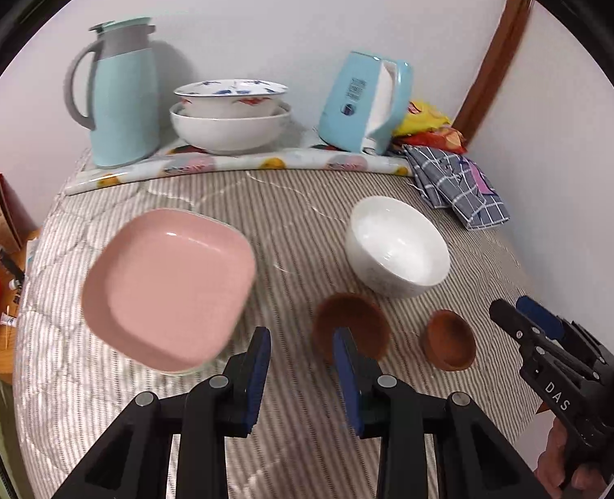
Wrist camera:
- How far back from the lens is the surface at column 498, row 151? (in cm) Tell me briefly.
- Maybe 53.7 cm.
- Give me the direct distance from the surface at column 498, row 151 to the surface at column 302, row 367. (in cm) Tell me briefly.
- Best guess: 77.6 cm.
- the depth at the surface at column 280, row 304? (in cm) Tell me briefly.
- 23.4 cm or so.
- How far away from the viewer does the surface at column 154, row 327 sit? (in cm) Tell me briefly.
- Around 17.5 cm.
- Camera-to-surface at column 123, row 229 range? (in cm) Tell me briefly.
- 19.0 cm.
- Work out how far the surface at column 164, row 186 is from the camera's viewpoint. (in cm) Answer in a sentence.
- I'd say 29.6 cm.
- Taking depth into account, what's the distance between the surface at column 485, row 274 and the surface at column 154, row 327? (in cm) Tell me briefly.
- Just about 47.2 cm.
- Need depth of the surface at column 485, row 274 from the camera. (in cm) Tell me briefly.
- About 35.1 cm from the camera.
